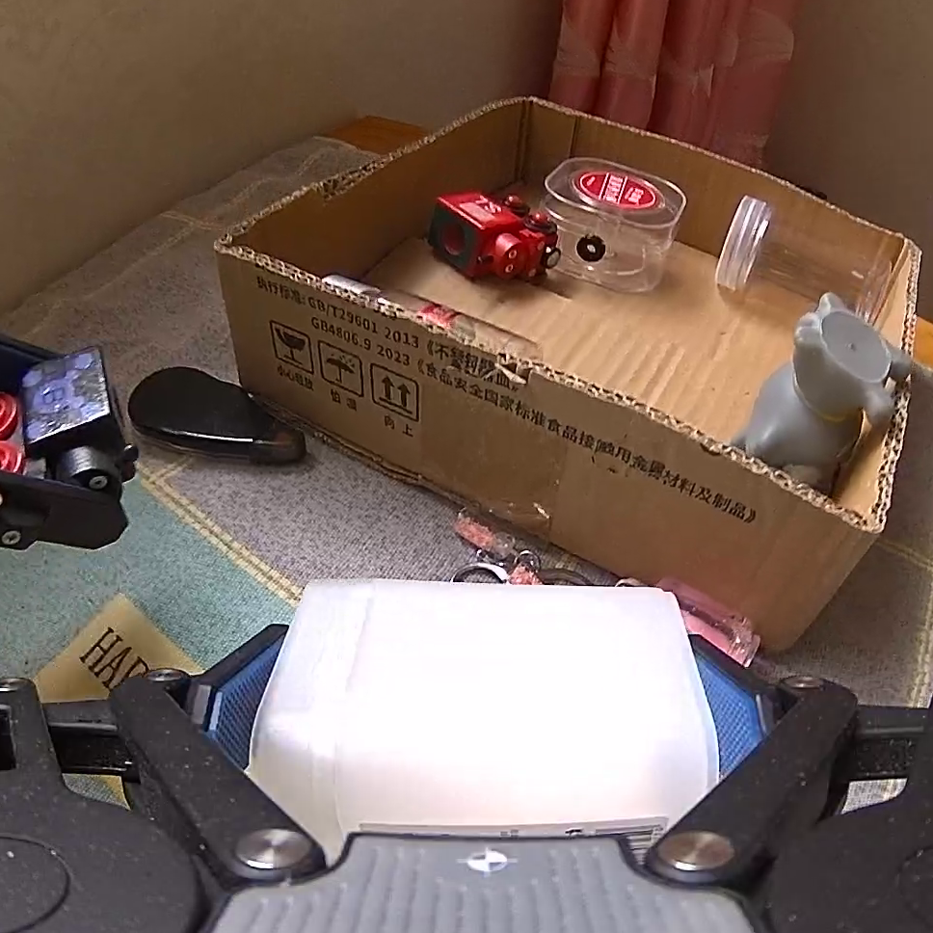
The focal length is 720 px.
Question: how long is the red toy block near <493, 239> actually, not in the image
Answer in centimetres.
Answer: 6.4

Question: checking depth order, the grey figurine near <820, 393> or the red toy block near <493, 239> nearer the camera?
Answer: grey figurine

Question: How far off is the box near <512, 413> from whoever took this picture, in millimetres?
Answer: 228

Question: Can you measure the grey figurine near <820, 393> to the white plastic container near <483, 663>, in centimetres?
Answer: 17.5

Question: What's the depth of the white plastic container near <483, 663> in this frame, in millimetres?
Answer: 112

